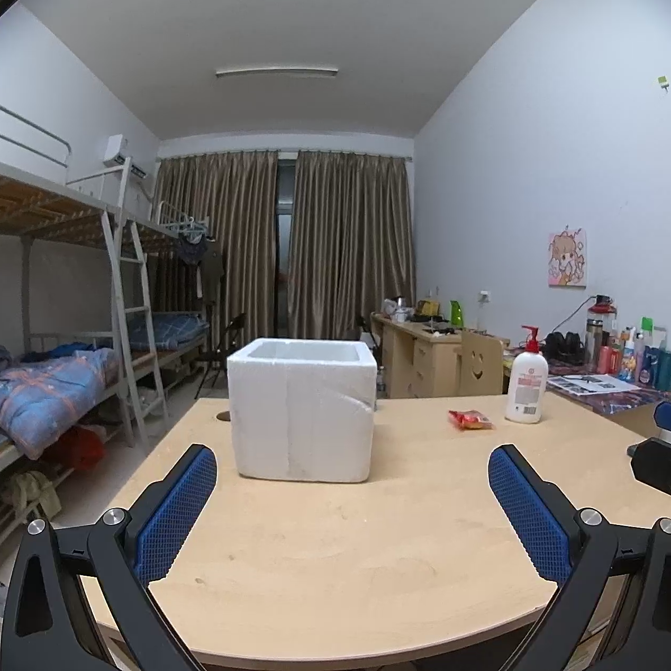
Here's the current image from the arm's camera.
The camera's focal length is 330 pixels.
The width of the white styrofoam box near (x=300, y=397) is seventeen centimetres.
